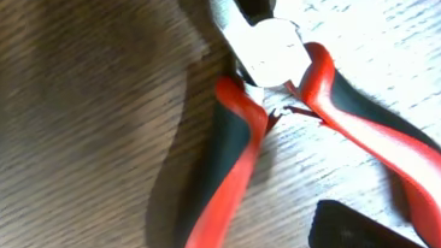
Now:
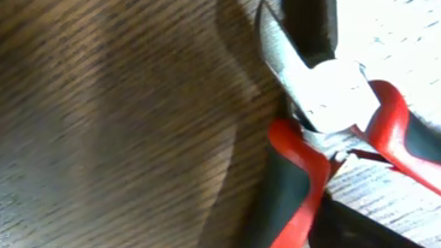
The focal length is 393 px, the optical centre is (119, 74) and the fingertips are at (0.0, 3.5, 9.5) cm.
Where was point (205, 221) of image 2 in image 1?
[156, 176]
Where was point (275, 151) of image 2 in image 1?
[220, 104]
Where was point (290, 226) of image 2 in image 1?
[232, 175]
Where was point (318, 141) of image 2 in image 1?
[257, 95]
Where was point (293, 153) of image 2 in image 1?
[236, 105]
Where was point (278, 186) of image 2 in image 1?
[222, 138]
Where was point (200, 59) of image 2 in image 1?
[155, 18]
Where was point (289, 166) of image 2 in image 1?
[233, 118]
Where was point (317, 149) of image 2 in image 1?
[257, 103]
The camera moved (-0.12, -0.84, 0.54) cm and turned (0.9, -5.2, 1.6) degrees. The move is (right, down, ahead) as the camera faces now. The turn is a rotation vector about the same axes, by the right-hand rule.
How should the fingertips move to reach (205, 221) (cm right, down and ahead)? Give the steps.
In image 1: (156, 176)
Lens distortion: small
Corrected for the turn = (156, 176) rotated by (-0.9, 5.2, -1.6) degrees = (196, 182)
Parallax in y = 182 − 221 = -39 px
Pixels from centre = 182 − 74 = 108 px
Depth = (focal length × move down − pixels from centre × move ahead) ÷ parallax = (393 × (-0.84) − 108 × 0.54) ÷ (-39) = (-330.12 − 58.32) ÷ (-39) = -388.44 ÷ (-39) = 10.0 cm
Right of the camera = (x − centre x) × depth ÷ focal length = (205 − 119) × 10.0 ÷ 393 = 2.2 cm
Down from the camera = (y − centre y) × depth ÷ focal length = (221 − 74) × 10.0 ÷ 393 = 3.7 cm
From the fingertips = (right, down, depth) − fingertips = (2.2, 3.7, 10.0) − (0.0, 3.5, 9.5) = (2.2, 0.2, 0.5) cm
Is that point where the fingertips would close? maybe
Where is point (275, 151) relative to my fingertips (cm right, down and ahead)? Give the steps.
In image 1: (220, 104)
Lens distortion: small
Corrected for the turn = (220, 104) rotated by (-0.9, 5.2, -1.6) degrees = (260, 108)
Parallax in y = 108 − 151 = -43 px
Pixels from centre = 108 − 74 = 34 px
Depth = (focal length × move down − pixels from centre × move ahead) ÷ parallax = (393 × (-0.84) − 34 × 0.54) ÷ (-43) = (-330.12 − 18.36) ÷ (-43) = -348.48 ÷ (-43) = 8.1 cm
Right of the camera = (x − centre x) × depth ÷ focal length = (275 − 119) × 8.1 ÷ 393 = 3.2 cm
Down from the camera = (y − centre y) × depth ÷ focal length = (151 − 74) × 8.1 ÷ 393 = 1.6 cm
From the fingertips = (right, down, depth) − fingertips = (3.2, 1.6, 8.1) − (0.0, 3.5, 9.5) = (3.2, -1.9, -1.4) cm
Is that point where the fingertips would close? no
